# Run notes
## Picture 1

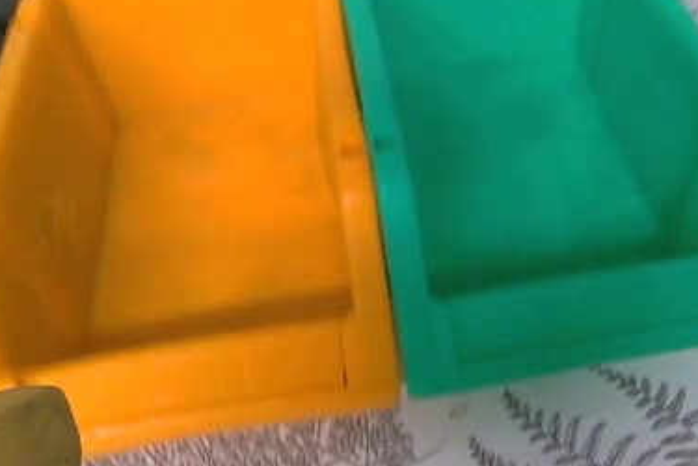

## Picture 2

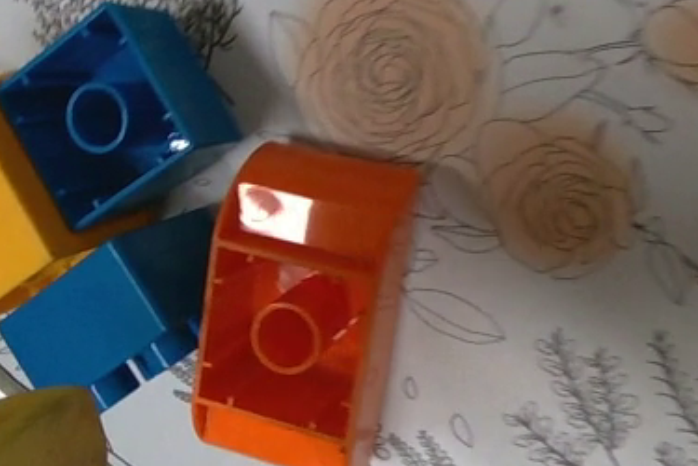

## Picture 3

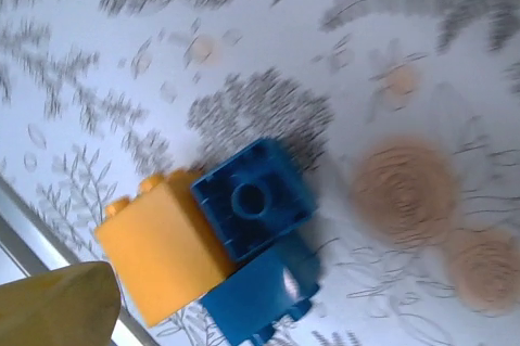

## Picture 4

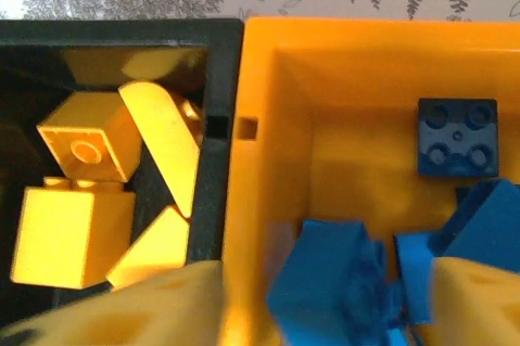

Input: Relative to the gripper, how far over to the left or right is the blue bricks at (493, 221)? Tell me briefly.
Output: From here, 5.7 centimeters to the right.
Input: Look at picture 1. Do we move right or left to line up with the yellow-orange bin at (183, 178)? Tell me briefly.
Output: Confirmed: left.
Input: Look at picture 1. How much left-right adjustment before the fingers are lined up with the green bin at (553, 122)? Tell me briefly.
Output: 5.7 centimeters to the right or so.
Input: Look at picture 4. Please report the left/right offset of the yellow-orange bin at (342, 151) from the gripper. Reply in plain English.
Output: 0.8 centimeters to the right to line up with the yellow-orange bin at (342, 151).
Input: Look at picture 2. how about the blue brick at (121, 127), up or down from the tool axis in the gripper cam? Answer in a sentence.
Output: That's a move up.
